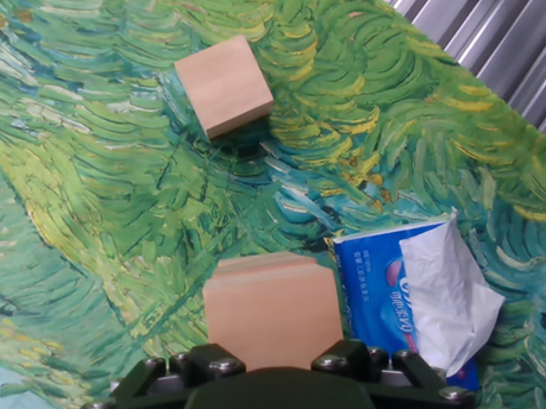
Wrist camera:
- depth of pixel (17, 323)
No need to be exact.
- It's about 18 in away.
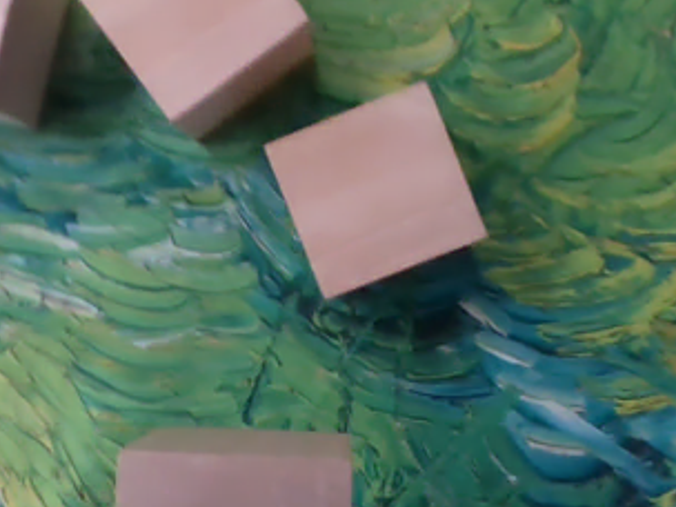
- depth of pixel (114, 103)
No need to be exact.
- It's about 16 in away.
